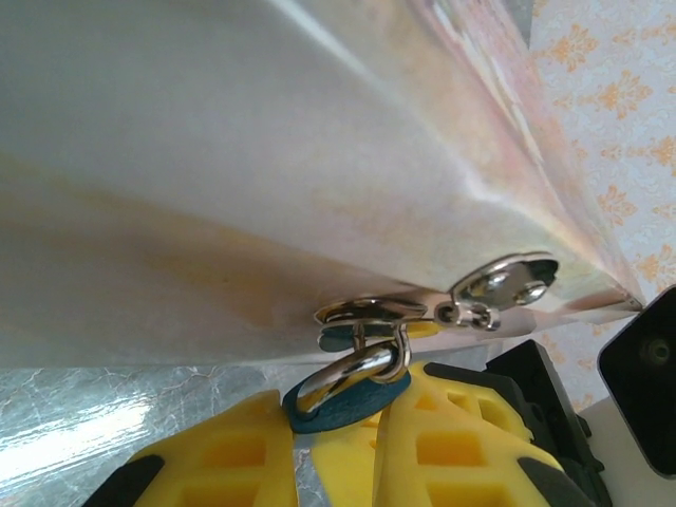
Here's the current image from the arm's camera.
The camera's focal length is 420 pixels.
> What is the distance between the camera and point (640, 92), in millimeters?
around 510 mm
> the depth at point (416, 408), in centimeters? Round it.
around 8 cm
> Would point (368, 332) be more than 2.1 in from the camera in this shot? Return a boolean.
true
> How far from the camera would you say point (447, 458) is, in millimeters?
around 72 mm
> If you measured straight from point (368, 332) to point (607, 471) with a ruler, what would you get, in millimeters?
around 123 mm
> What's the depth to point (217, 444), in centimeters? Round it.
around 7 cm
